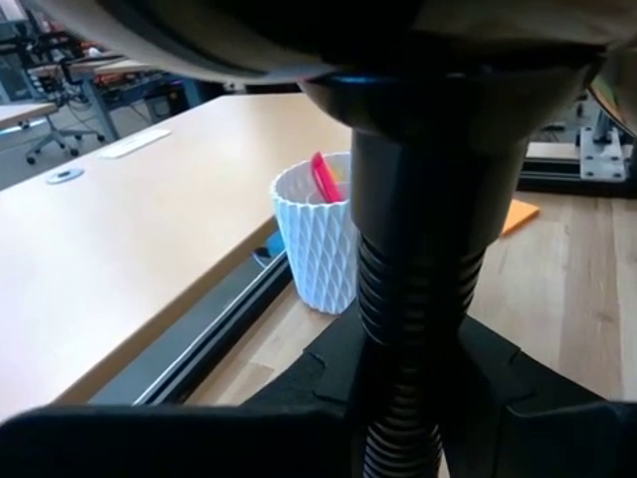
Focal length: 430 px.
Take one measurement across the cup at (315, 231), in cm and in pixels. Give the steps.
True span: about 13.1 cm
Opposite edges: (311, 177), (323, 310)
Apparent span = sqrt((323 - 311)^2 + (310 - 177)^2) = 134 px
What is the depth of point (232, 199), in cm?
72.8
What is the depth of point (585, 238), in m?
0.466
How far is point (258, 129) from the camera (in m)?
1.060
